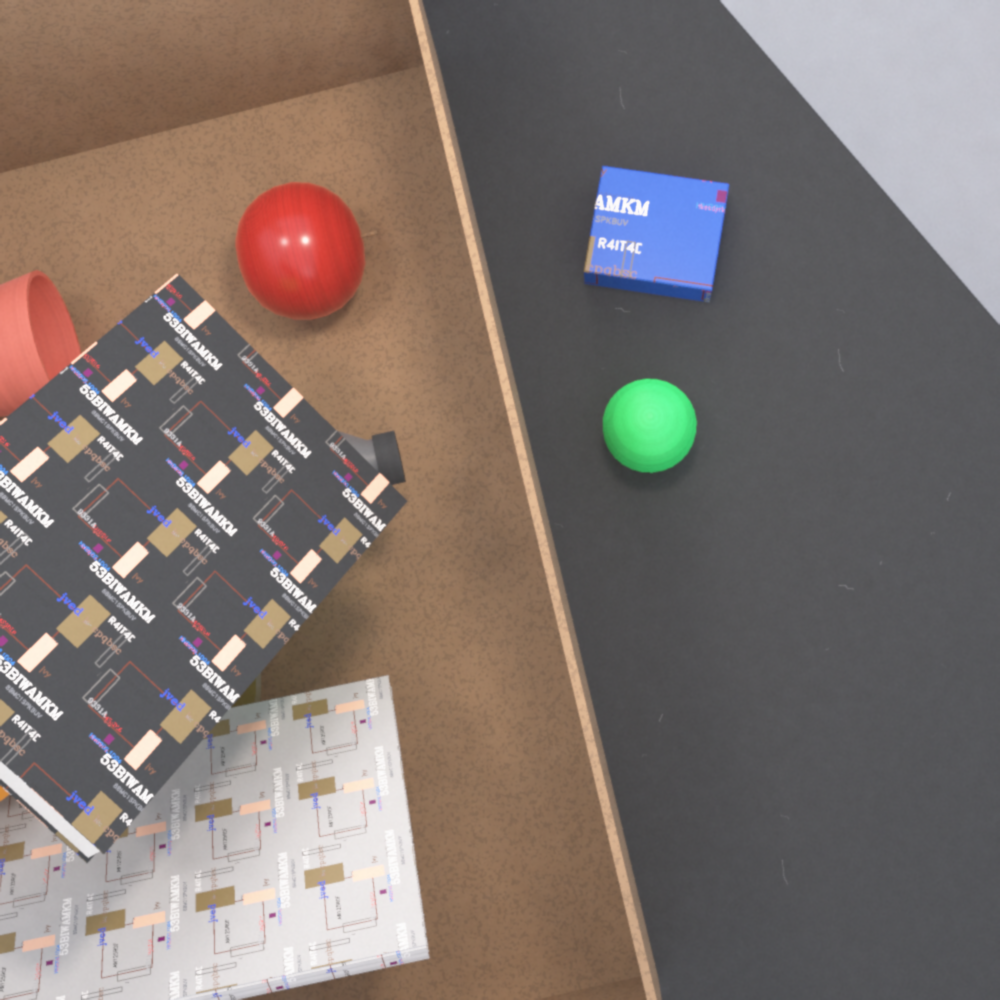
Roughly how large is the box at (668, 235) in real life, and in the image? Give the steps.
Physical span ≈ 7.9 cm
Edges: (592, 224), (718, 243)
Apparent span = √((718 − 592)² + (243 − 224)²) = 127 px
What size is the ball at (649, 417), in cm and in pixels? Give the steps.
Physical span ≈ 5.5 cm
Edges: (649, 379), (649, 471)
Apparent span = 471 − 379 = 92 px
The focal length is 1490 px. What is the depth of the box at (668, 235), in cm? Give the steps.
Distance = focal length × physical span / apparent span = 1490 × 7.9 / 127 = 92.7 cm
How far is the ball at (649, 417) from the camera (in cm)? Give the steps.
Distance = focal length × physical span / apparent span = 1490 × 5.5 / 92 = 89.1 cm
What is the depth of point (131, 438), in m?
0.725
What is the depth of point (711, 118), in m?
0.960
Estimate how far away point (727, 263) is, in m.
0.944
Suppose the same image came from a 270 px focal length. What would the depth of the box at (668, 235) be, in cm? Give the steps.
Distance = focal length × physical span / apparent span = 270 × 7.9 / 127 = 16.8 cm
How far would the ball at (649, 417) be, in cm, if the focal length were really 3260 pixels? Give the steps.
Distance = focal length × physical span / apparent span = 3260 × 5.5 / 92 = 194.9 cm
